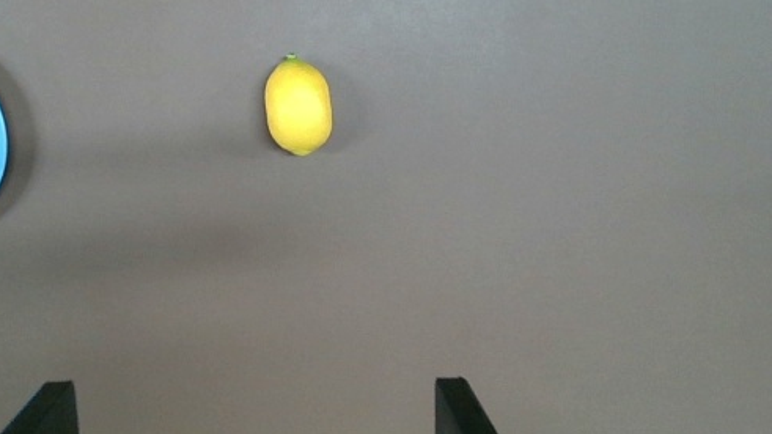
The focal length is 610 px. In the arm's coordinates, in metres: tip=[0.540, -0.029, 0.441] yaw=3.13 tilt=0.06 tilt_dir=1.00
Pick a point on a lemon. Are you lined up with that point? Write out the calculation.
Lemon: at (299, 107)
Going straight down, the gripper lands at: (296, 157)
Gap right in the image ≈ 0.003 m
Gap up in the image ≈ 0.047 m
Image right, in the arm's axes = (cos(yaw), sin(yaw)) = (cos(3.13), sin(3.13)) = (-1.000, 0.012)
Image up, in the arm's axes = (-sin(yaw), cos(yaw)) = (-0.012, -1.000)
Move = gap right × image right + gap up × image up = 0.003 × (-1.000, 0.012) + 0.047 × (-0.012, -1.000) = (-0.004, -0.047) m
Target = tip + move = (0.540, -0.029) + (-0.004, -0.047) = (0.536, -0.076) m
Length of the move = √((-0.004)² + (-0.047)²) = 0.047 m
Lined up (within 0.02 m)? 0.047 ≥ 0.02, so no
